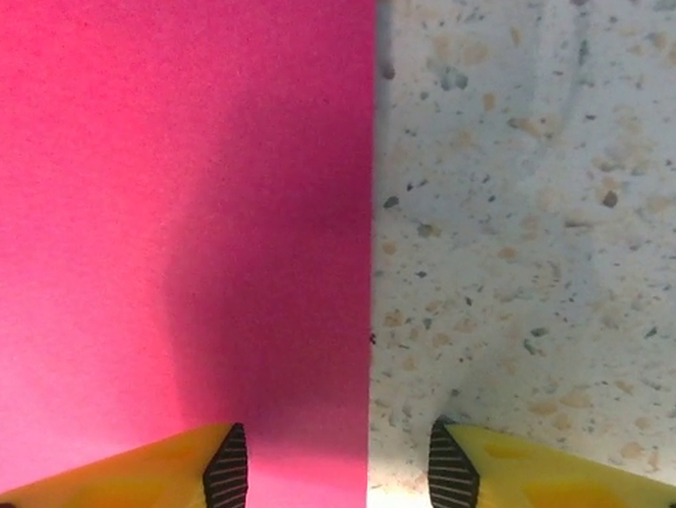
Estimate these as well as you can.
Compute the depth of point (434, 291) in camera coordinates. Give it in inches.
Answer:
It's about 3.3 inches away.
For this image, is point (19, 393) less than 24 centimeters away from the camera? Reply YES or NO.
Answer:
YES
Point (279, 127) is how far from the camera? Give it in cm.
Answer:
The depth is 7.7 centimeters.
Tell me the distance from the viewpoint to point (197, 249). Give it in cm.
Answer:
Somewhere near 8.6 centimeters.
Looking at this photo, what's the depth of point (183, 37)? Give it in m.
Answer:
Close to 0.074 meters.
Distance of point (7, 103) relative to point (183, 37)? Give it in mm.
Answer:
That's roughly 31 millimeters.
